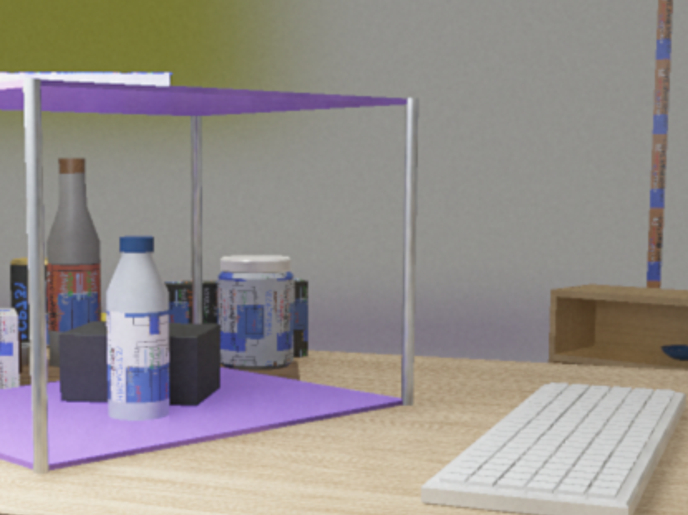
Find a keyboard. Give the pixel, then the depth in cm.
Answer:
[564,456], 90.8 cm

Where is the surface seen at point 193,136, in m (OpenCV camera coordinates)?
(-0.163, -0.130, 1.365)

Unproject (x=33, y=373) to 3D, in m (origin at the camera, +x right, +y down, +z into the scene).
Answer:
(-0.219, 0.082, 0.879)

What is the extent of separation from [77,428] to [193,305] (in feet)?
1.212

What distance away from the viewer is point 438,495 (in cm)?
82.7

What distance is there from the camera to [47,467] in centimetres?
88.6

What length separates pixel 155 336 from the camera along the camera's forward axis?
1.062 metres

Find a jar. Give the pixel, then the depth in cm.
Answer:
[256, 312], 136.4 cm

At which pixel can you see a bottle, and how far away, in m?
[138, 335], 1.055 m

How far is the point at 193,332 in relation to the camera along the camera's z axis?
1.158 meters

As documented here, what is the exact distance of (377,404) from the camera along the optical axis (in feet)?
3.774

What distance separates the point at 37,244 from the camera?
34.36 inches

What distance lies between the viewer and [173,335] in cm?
113.3

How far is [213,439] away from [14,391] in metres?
0.282

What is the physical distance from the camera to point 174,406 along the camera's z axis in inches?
44.37
